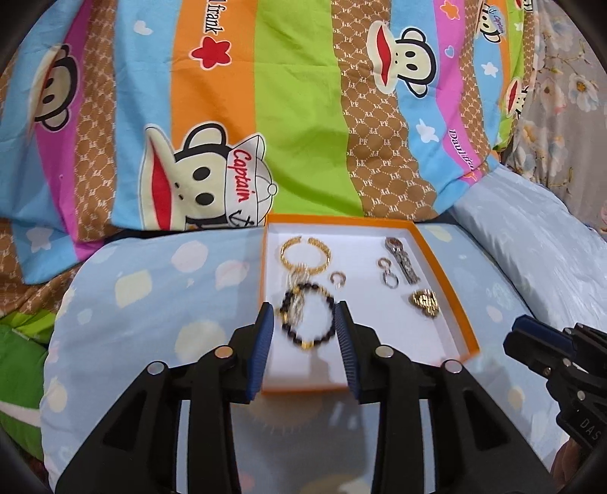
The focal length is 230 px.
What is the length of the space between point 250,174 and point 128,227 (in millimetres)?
214

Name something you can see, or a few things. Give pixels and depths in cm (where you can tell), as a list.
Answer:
- silver watch (401,258): 28.6 cm
- black bead bracelet (308,323)
- orange-rimmed white tray (379,323): 22.1 cm
- small gold hoop (337,278)
- bright striped cartoon blanket (296,114): 32.0 cm
- gold watch (425,301): 23.1 cm

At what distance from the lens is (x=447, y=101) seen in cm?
42.1

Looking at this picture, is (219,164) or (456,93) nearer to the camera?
(219,164)

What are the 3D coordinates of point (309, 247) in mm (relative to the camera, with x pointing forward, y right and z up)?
(287, 7, 0)

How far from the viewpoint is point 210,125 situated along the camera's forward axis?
0.953ft

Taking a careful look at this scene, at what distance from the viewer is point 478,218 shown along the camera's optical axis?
335 millimetres

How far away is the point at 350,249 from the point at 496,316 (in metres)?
0.231

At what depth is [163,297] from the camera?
210 millimetres

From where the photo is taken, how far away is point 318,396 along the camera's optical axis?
161mm

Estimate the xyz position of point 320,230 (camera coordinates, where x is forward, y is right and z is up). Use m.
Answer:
(0.304, 0.023, 0.021)

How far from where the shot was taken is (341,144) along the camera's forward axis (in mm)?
354

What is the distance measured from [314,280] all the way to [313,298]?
24mm

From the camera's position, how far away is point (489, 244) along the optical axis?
309 mm

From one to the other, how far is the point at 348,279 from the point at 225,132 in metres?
0.269

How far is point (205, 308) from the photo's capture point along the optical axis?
21.1 cm

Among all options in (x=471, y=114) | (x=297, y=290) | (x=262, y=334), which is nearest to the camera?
(x=262, y=334)

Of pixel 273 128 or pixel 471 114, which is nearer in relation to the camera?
pixel 273 128
